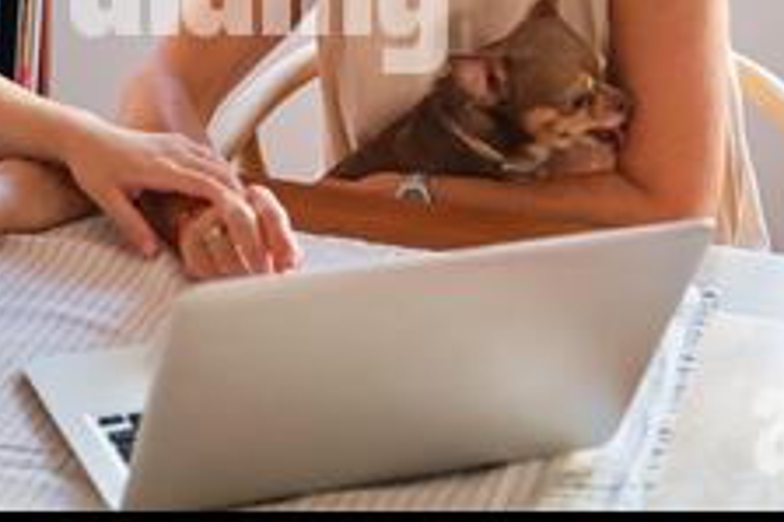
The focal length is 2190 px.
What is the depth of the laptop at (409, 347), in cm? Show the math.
Edges: (23, 373), (700, 269)
Real span ≈ 37.2 cm
Span in pixels = √((700 − 23)² + (373 − 269)²) = 685 px
Depth = focal length × real span / span in pixels = 2190 × 37.2 / 685 = 118.9 cm
